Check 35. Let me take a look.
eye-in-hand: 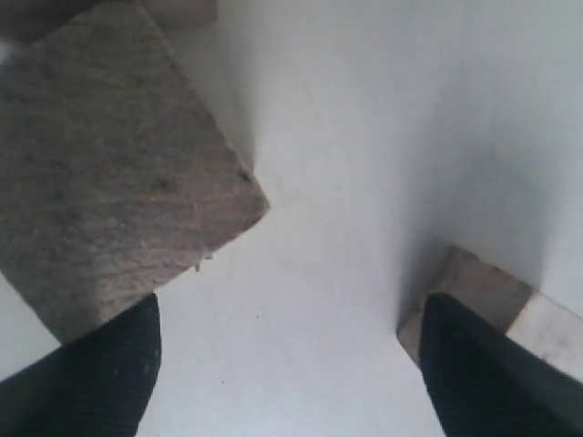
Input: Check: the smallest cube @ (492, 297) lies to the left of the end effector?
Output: No.
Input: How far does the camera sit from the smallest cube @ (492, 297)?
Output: 5.0 inches or so.
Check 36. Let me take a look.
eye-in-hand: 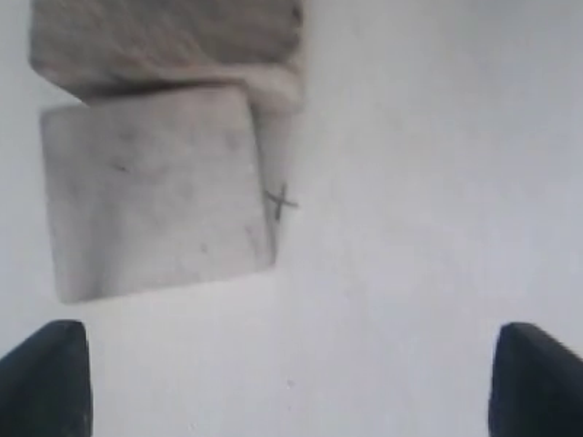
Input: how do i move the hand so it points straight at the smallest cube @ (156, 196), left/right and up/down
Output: 0.9 inches to the left and 0.8 inches up, then it's aligned.
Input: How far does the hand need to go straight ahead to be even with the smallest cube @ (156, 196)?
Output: Approx. 0.9 inches.
